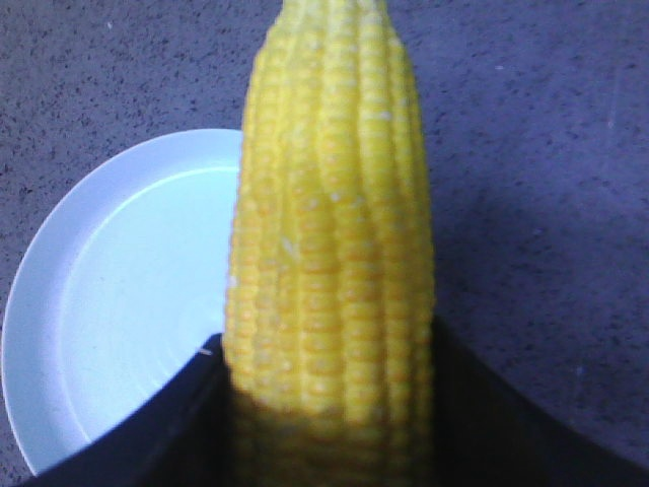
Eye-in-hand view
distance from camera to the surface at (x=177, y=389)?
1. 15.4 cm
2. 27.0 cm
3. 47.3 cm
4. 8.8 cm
4. 8.8 cm

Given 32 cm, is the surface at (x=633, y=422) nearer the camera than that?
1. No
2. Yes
2. Yes

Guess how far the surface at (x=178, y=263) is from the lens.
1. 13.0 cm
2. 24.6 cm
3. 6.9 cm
2. 24.6 cm

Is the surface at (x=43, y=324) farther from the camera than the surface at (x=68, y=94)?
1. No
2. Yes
1. No

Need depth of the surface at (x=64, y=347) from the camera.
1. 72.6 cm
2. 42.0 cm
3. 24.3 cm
3. 24.3 cm

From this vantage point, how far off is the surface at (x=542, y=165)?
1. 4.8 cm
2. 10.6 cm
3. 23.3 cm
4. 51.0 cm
3. 23.3 cm

